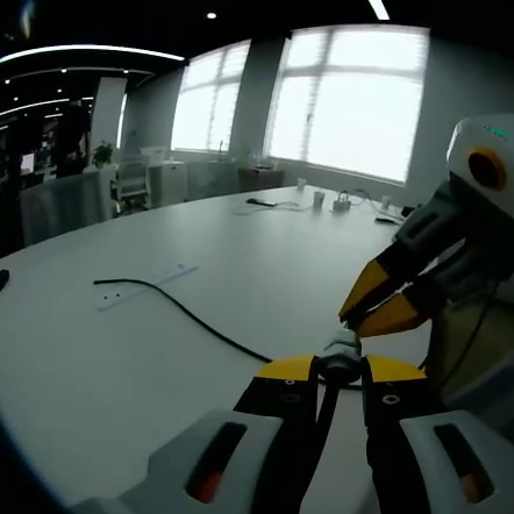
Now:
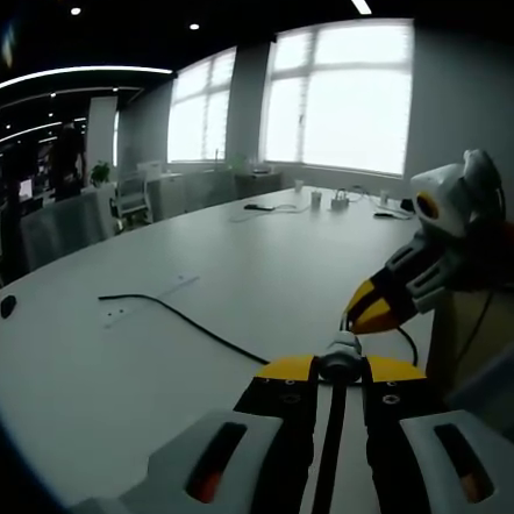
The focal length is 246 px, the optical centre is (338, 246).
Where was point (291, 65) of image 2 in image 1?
[304, 64]
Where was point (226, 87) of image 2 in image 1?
[236, 80]
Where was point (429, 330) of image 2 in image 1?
[427, 341]
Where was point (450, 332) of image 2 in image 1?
[440, 342]
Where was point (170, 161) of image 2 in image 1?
[173, 148]
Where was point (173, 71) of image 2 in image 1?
[185, 58]
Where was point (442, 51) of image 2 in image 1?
[455, 63]
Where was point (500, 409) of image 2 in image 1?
[496, 418]
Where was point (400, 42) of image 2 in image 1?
[414, 51]
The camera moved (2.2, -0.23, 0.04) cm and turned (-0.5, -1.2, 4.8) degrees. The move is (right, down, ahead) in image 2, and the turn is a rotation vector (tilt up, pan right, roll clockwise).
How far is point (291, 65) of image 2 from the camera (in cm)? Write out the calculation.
Same point in image 1: (304, 64)
Lens distortion: too large to triangulate
Depth: about 242.4 cm
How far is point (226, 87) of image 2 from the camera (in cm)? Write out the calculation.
Same point in image 1: (236, 80)
Lens distortion: too large to triangulate
Depth: about 282.6 cm
